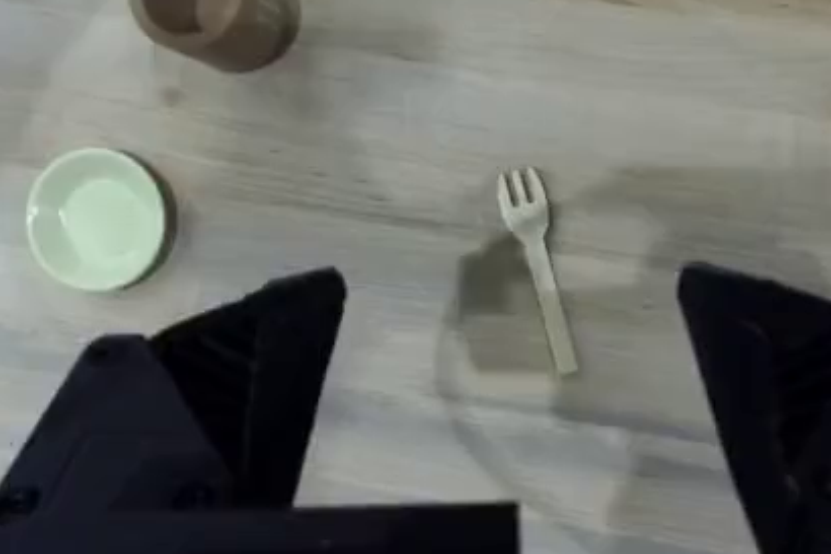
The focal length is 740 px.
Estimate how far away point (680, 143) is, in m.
0.40
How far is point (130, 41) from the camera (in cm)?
41.7
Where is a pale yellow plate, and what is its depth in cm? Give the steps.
Pixel: (98, 212)
Endpoints: (96, 149), (96, 291)
Span in the image = 291 − 149 = 142 px
Actual span ≈ 7.9 cm
Distance from the camera = focal length × actual span / span in the image = 740 × 7.9 / 142 = 41.2 cm
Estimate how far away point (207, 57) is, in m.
0.38
